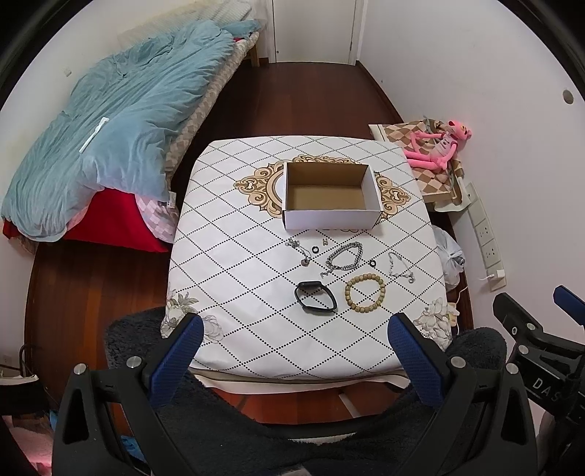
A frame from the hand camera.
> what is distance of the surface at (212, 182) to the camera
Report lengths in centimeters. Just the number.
49.8
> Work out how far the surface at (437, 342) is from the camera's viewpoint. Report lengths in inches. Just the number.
13.6
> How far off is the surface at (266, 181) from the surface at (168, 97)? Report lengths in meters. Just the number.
0.466
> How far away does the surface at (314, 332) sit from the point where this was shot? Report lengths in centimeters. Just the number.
36.3
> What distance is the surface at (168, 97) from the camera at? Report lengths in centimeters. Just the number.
50.8
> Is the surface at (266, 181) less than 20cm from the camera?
No.
